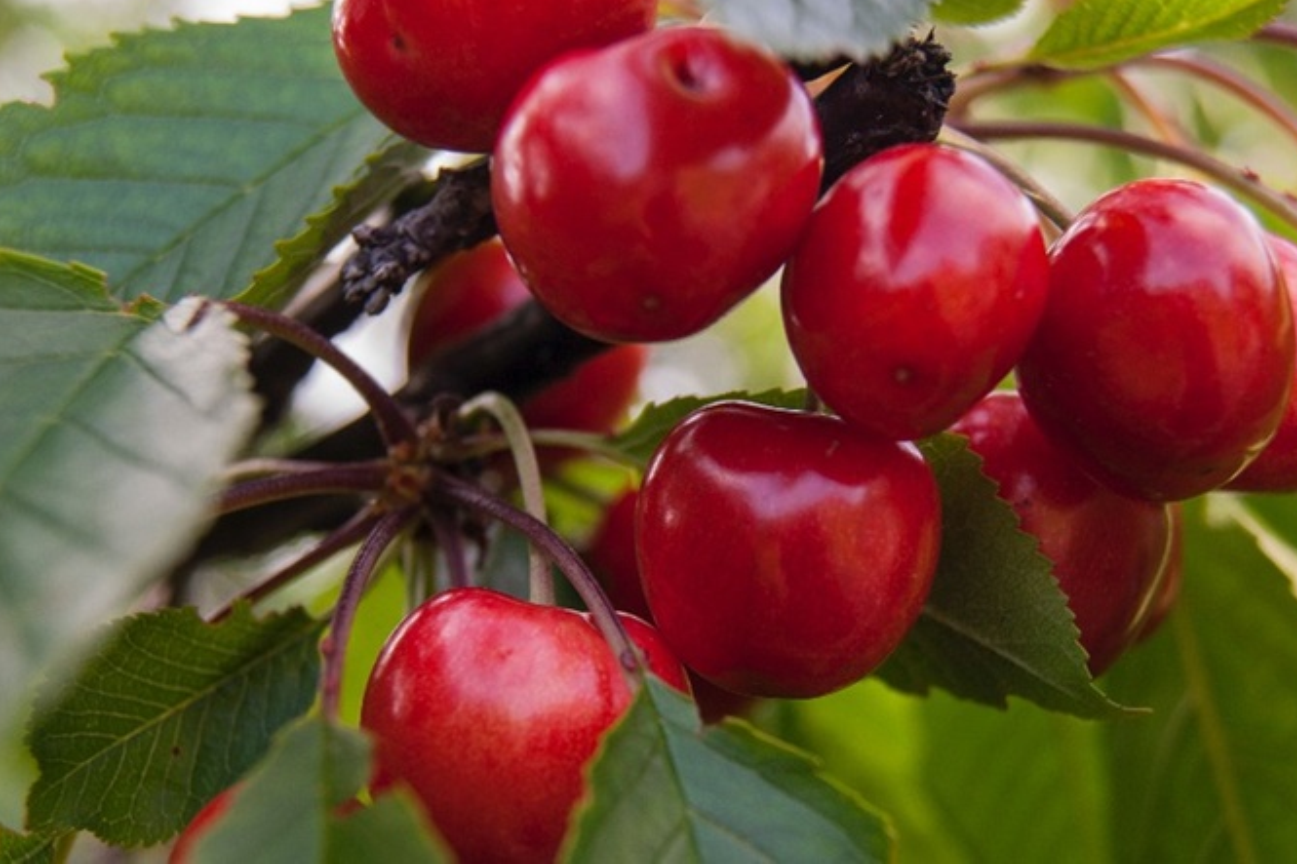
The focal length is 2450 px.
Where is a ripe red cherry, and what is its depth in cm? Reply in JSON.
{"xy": [654, 180], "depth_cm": 16.0}
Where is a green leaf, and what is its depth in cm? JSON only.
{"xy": [168, 720], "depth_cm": 18.8}
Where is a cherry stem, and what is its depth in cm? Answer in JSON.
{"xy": [554, 558], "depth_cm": 18.1}
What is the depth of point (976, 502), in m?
0.188
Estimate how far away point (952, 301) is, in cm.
16.6
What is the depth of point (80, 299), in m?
0.169
